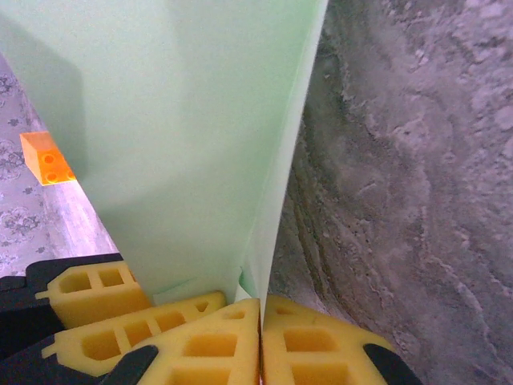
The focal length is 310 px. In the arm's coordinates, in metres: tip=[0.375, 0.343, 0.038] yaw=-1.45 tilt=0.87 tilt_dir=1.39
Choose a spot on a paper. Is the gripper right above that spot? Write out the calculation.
Paper: at (176, 136)
Where the gripper would land: (301, 289)
Error right in the picture ≈ -0.016 m
Error up in the picture ≈ 0.051 m
Picture right, in the arm's axes = (cos(yaw), sin(yaw)) = (cos(-1.45), sin(-1.45)) = (0.121, -0.993)
Picture up, in the arm's axes = (-sin(yaw), cos(yaw)) = (0.993, 0.121)
Move = error right * picture right + error up * picture up = -0.016 * (0.121, -0.993) + 0.051 * (0.993, 0.121) = (0.049, 0.022) m
New position = tip + move = (0.375, 0.343) + (0.049, 0.022) = (0.424, 0.365) m
Length of the move = sqrt(0.049^2 + 0.022^2) = 0.054 m
Lined up (within 0.02 m)? 0.054 >= 0.02, so no
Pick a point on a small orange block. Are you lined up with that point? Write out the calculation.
Small orange block: at (46, 159)
Where the gripper would land: (301, 289)
Error right in the picture ≈ -0.256 m
Error up in the picture ≈ 0.030 m
Picture right, in the arm's axes = (cos(yaw), sin(yaw)) = (cos(-1.45), sin(-1.45)) = (0.121, -0.993)
Picture up, in the arm's axes = (-sin(yaw), cos(yaw)) = (0.993, 0.121)
Move = error right * picture right + error up * picture up = -0.256 * (0.121, -0.993) + 0.030 * (0.993, 0.121) = (-0.001, 0.258) m
New position = tip + move = (0.375, 0.343) + (-0.001, 0.258) = (0.374, 0.601) m
Length of the move = sqrt((-0.001)^2 + 0.258^2) = 0.258 m
Lined up (within 0.02 m)? 0.258 >= 0.02, so no
